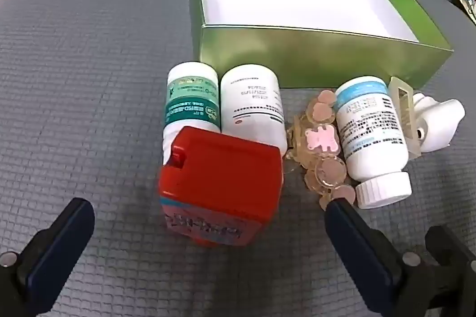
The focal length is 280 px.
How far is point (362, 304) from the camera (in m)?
0.13
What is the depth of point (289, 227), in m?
0.16
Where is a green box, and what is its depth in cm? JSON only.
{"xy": [245, 7], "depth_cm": 25.7}
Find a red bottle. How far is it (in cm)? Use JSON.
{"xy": [220, 183], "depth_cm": 9.4}
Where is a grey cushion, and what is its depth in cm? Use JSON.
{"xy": [50, 106], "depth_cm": 17.8}
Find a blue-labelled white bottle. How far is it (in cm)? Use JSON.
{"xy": [375, 151], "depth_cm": 14.5}
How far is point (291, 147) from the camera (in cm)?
16.5
